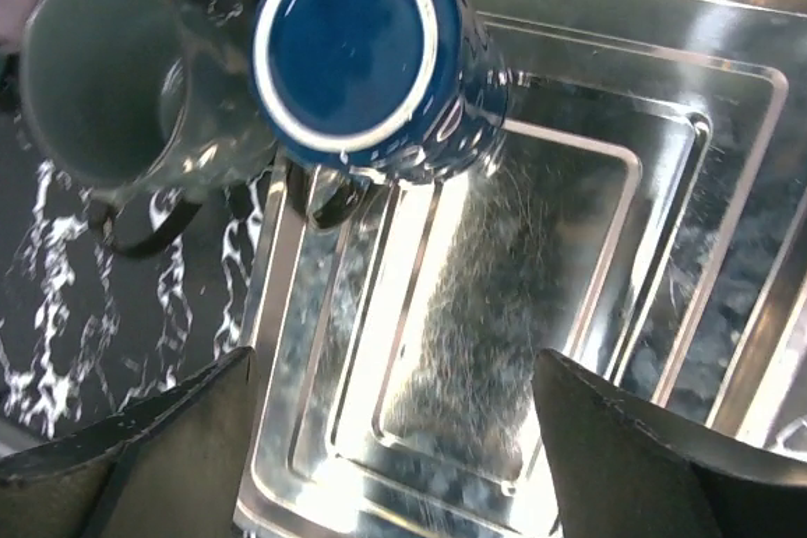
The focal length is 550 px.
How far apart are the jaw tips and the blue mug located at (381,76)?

approx 0.101 m

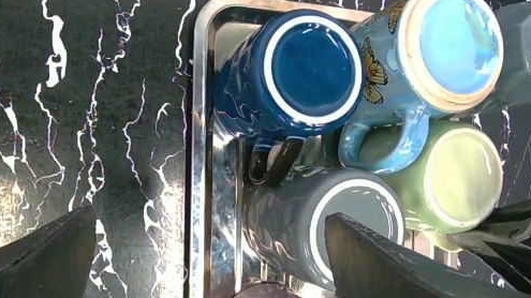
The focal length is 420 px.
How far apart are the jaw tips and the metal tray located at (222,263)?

approx 0.197 m

